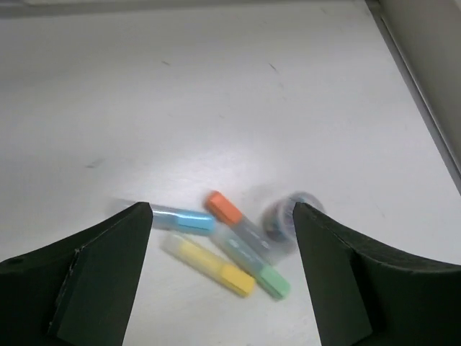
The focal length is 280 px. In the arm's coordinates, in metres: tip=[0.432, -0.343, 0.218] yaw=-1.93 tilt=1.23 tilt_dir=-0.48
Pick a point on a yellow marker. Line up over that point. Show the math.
Yellow marker: pixel (186, 250)
Where the gripper would land: (178, 241)
Error right in the picture ≈ 0.009 m
Error up in the picture ≈ -0.009 m
Picture right, in the arm's axes = (cos(yaw), sin(yaw)) = (cos(-1.93), sin(-1.93)) = (-0.352, -0.936)
Picture up, in the arm's axes = (-sin(yaw), cos(yaw)) = (0.936, -0.352)
Move = error right × picture right + error up × picture up = 0.009 × (-0.352, -0.936) + (-0.009) × (0.936, -0.352) = (-0.012, -0.005) m
Goal = tip + move = (0.432, -0.343) + (-0.012, -0.005) = (0.420, -0.348) m
Distance to move = √((-0.012)² + (-0.005)²) = 0.013 m
Lined up already (within 0.02 m)? 0.013 < 0.02, so yes
